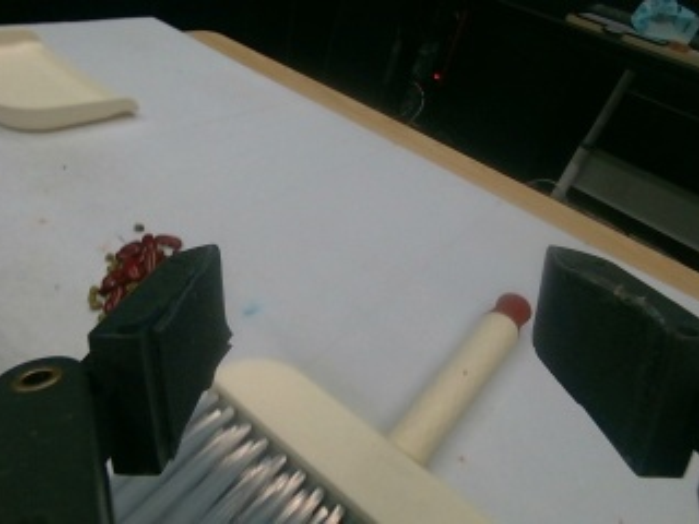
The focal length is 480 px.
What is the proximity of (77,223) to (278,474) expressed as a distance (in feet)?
0.64

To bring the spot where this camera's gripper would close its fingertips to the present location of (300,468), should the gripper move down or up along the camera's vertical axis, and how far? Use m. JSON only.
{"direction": "down", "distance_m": 0.078}

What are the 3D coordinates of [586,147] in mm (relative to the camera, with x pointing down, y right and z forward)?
(-370, 764, 1536)

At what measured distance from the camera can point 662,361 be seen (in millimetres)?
68

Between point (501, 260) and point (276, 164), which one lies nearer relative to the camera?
point (501, 260)

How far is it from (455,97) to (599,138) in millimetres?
616

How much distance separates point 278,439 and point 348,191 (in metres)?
0.23

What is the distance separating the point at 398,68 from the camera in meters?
1.80

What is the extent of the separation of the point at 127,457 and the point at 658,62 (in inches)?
45.15

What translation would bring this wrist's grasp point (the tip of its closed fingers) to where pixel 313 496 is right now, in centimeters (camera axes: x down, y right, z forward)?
(8.6, -2.1, 7.4)

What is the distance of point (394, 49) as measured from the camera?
1.68m

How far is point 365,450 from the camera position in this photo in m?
0.20

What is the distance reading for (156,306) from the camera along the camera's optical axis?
0.07 m

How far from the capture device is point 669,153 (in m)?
1.43

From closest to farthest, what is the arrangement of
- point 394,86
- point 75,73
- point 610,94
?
1. point 75,73
2. point 610,94
3. point 394,86

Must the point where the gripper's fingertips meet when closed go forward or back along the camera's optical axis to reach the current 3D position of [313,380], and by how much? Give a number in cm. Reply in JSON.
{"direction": "forward", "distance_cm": 12.2}

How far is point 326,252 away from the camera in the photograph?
1.039 ft

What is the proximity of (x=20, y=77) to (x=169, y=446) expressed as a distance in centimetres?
46.5

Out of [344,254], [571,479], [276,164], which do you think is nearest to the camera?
[571,479]

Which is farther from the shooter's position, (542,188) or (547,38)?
(542,188)

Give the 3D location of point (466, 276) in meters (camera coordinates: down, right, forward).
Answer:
(0.010, 0.081, 0.333)

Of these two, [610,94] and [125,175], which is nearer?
[125,175]

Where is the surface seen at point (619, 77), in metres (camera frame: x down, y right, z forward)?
(-0.559, 0.817, 1.440)

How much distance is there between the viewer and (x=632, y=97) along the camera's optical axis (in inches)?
56.20

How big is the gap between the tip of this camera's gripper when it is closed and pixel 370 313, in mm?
170

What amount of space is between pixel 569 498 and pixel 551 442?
0.03 meters

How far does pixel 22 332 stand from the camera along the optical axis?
217mm
